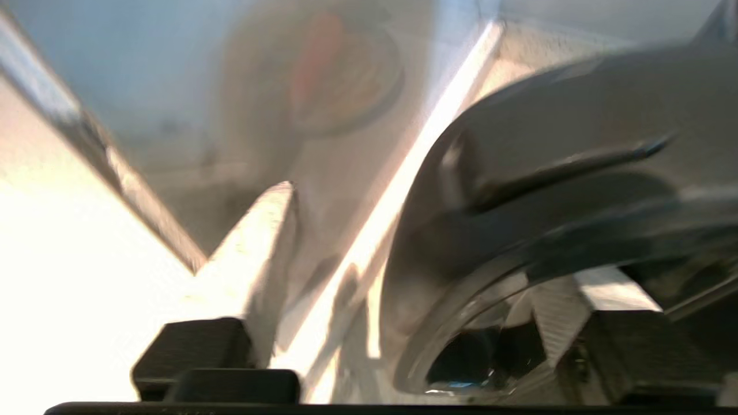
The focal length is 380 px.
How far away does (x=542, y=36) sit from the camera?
359 mm

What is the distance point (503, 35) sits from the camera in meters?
0.373

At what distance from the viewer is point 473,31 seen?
35.7 cm
